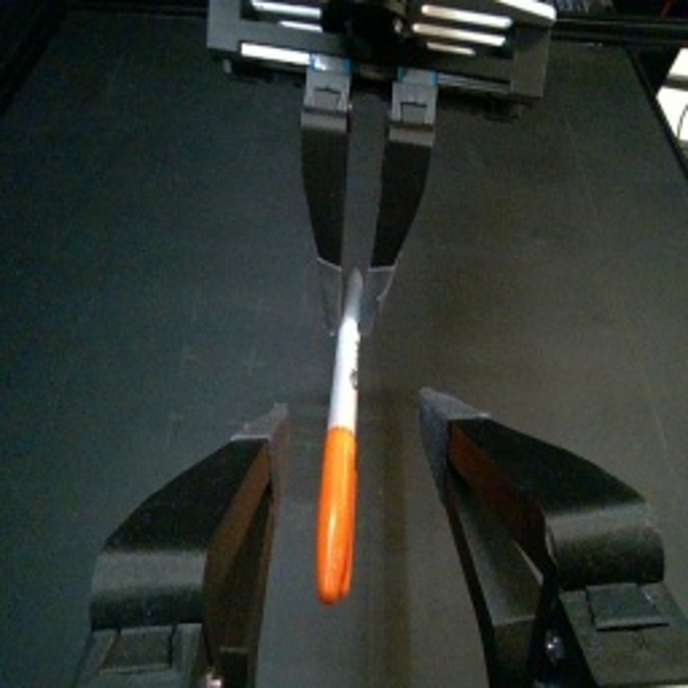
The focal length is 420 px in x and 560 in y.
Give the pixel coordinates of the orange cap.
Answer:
(337, 511)

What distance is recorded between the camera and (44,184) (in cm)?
39.5

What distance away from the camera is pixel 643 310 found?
35.9 centimetres

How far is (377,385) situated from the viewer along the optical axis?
0.32 metres

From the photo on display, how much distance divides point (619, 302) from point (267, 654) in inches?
13.70

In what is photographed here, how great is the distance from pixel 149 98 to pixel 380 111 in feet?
0.83

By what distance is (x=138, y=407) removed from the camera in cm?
30.3

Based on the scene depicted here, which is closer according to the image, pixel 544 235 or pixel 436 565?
pixel 436 565

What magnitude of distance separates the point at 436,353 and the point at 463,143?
207mm

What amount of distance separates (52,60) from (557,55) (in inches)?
24.02

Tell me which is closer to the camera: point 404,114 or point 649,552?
point 649,552

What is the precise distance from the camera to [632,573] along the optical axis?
0.06 m

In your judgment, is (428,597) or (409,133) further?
(428,597)

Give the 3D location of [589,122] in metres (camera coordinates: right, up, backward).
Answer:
(0.278, 0.192, -0.470)

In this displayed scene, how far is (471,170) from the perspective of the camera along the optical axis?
1.400 ft

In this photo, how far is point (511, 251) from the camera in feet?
1.25

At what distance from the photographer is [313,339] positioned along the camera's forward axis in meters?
0.33

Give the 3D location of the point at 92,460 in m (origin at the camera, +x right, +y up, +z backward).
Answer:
(-0.172, -0.057, -0.286)
